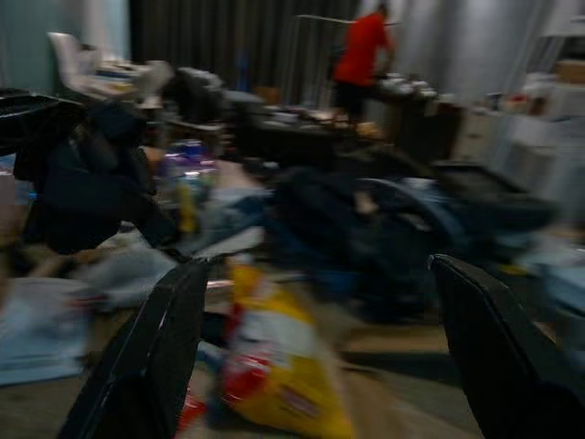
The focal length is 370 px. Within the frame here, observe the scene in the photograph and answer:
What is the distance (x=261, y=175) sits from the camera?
25.71 inches

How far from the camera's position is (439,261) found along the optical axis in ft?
0.334

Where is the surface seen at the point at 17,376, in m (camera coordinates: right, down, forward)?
(-0.175, 0.103, 0.241)

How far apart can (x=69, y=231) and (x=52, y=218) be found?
0.013 m

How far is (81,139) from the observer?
0.782 ft

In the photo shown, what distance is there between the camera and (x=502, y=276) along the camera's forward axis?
337 millimetres

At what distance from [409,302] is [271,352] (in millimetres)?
144

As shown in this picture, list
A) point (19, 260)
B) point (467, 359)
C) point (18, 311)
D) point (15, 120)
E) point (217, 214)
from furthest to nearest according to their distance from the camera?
1. point (217, 214)
2. point (19, 260)
3. point (18, 311)
4. point (15, 120)
5. point (467, 359)

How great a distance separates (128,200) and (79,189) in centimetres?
2.9

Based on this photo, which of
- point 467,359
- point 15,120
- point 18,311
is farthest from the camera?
point 18,311

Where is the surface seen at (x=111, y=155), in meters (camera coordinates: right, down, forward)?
(-0.121, -0.041, 0.254)

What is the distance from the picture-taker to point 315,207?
0.358 meters

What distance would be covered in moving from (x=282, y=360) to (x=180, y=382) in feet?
0.487

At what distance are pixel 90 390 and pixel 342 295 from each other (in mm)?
320

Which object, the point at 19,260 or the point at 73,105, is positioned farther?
the point at 19,260

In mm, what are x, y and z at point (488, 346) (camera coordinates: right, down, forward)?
(40, 26, 75)

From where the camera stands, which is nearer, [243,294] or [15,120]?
[15,120]

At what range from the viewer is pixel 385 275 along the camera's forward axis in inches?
12.53

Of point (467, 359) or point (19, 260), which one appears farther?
point (19, 260)

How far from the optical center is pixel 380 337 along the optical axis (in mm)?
288

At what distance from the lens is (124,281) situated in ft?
0.964

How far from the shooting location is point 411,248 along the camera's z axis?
1.031ft

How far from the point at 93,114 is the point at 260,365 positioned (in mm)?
199
